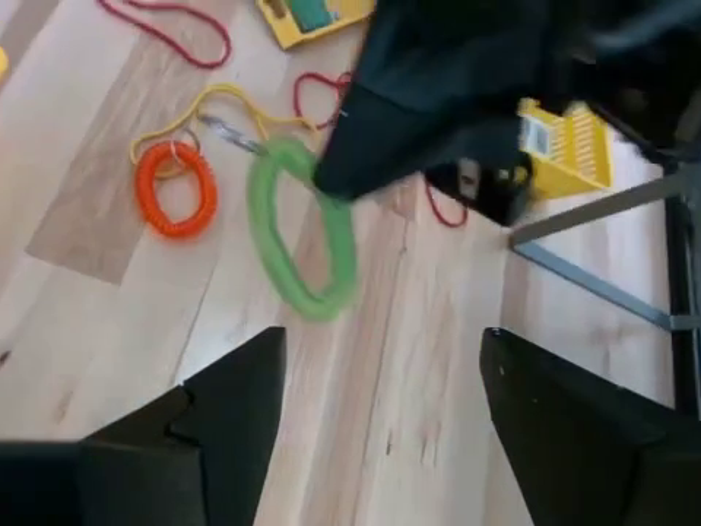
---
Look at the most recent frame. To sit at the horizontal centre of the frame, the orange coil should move right.
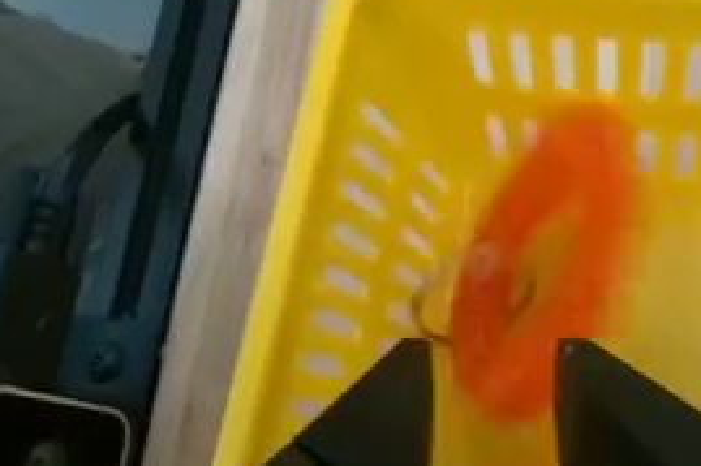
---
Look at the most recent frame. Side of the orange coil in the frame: right.
